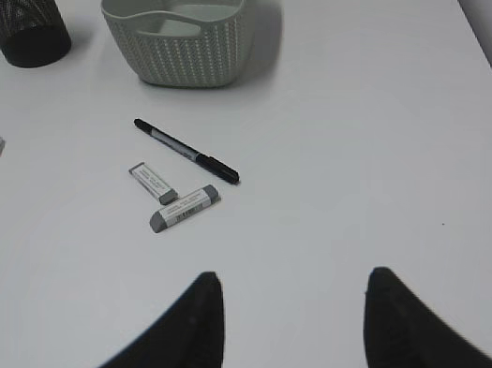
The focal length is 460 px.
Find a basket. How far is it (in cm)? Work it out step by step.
Location: (176, 41)
Opposite edges: (117, 44), (251, 44)
Size in the image = 251 - 117 = 134 px
True size: about 13.9 cm
Depth = focal length * true size / size in the image = 460 * 13.9 / 134 = 47.7 cm
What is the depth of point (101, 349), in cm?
34.2
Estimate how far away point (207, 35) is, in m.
0.460
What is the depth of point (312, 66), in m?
0.553
